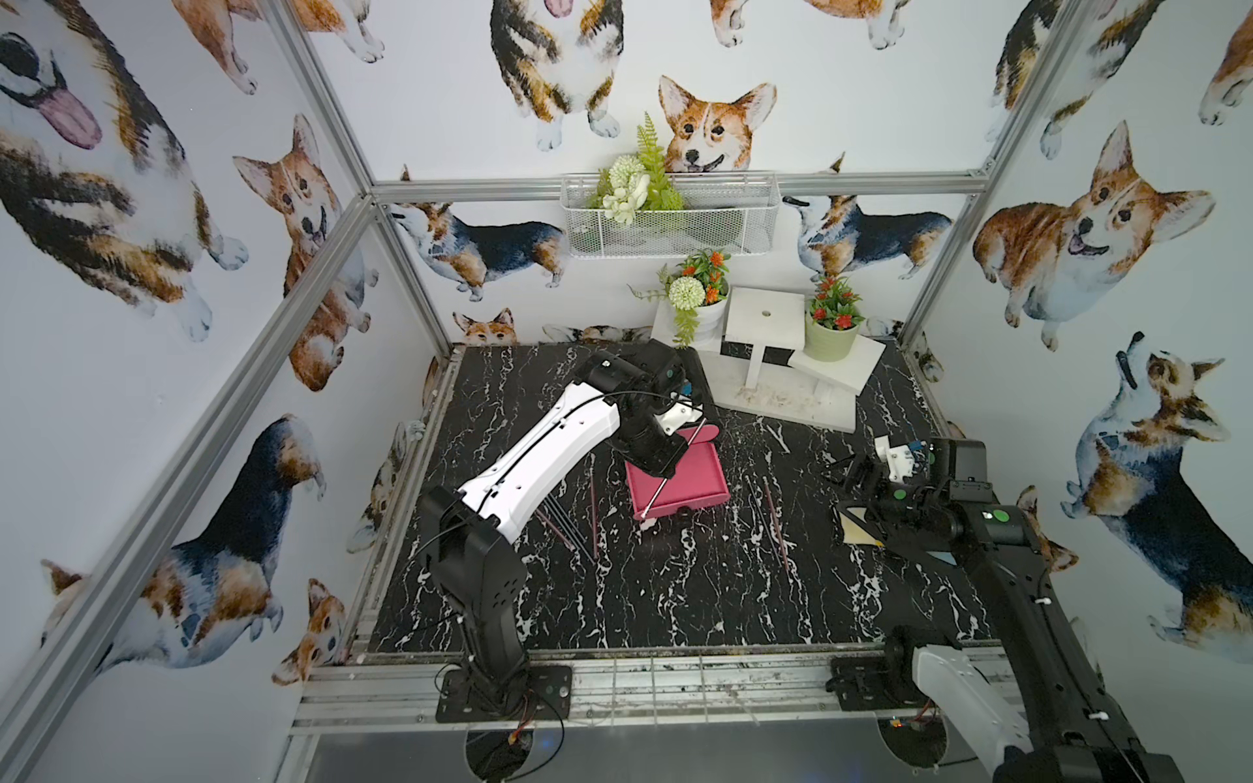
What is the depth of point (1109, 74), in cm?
72.3
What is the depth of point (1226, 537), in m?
0.580
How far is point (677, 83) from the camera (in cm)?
83.4
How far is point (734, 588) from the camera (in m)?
0.857
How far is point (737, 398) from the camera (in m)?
1.110
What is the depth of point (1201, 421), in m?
0.607
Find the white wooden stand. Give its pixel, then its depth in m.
(777, 377), 1.141 m
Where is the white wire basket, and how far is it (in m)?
(728, 206), 0.955 m
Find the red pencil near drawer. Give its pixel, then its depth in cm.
(592, 492), 97.5 cm
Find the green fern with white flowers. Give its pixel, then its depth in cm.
(632, 184), 80.3 cm
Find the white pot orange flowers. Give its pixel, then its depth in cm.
(697, 292), 87.6 cm
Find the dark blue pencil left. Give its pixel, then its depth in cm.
(577, 537), 91.4 cm
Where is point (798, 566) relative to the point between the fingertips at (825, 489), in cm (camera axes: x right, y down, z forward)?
-1.1, 16.2, 10.8
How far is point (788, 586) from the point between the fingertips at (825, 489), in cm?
21.2
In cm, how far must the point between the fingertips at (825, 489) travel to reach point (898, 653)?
23.8
